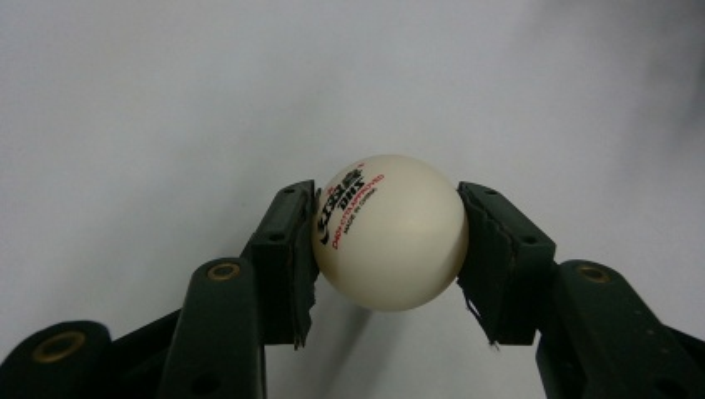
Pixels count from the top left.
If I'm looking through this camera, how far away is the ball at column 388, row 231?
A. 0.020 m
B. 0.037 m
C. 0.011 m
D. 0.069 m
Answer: D
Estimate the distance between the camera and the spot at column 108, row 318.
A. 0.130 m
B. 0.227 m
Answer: A
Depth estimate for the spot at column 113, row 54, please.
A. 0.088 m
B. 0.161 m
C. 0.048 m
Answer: B
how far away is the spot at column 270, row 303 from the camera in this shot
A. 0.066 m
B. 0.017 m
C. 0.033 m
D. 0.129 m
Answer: A
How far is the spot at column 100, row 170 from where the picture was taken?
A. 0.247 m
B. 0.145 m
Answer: B
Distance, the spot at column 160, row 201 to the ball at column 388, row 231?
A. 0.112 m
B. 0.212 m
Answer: A
